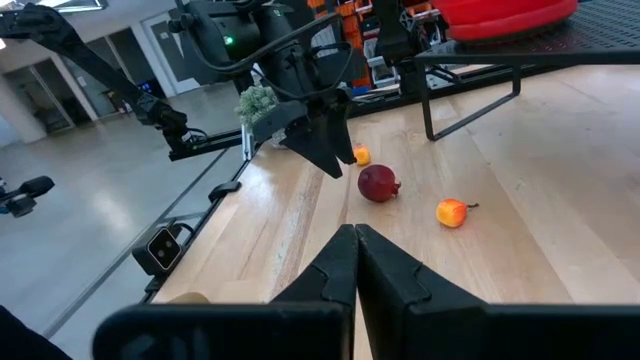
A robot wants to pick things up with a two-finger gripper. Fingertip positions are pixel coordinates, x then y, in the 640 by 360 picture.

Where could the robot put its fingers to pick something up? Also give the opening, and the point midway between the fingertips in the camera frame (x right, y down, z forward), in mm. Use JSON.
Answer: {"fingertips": [[428, 220], [477, 216]], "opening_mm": 50, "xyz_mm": [140, 39, 344]}

